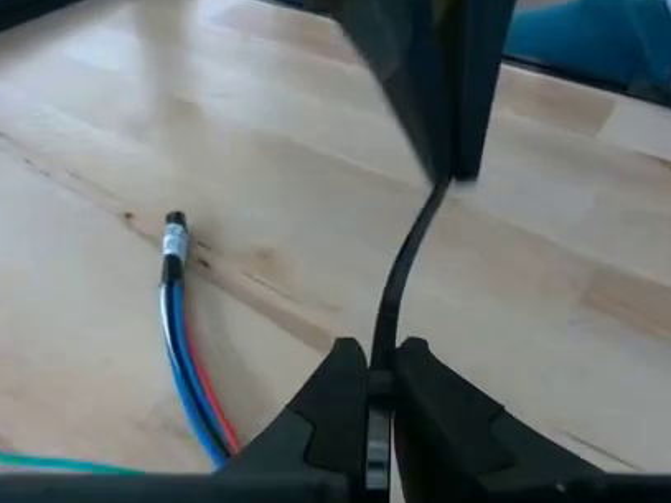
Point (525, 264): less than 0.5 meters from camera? Yes.
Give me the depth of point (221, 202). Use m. 0.239 meters.
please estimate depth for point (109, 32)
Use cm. 37.3 centimeters.
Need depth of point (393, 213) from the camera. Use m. 0.232 meters.
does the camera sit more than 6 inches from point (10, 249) Yes.
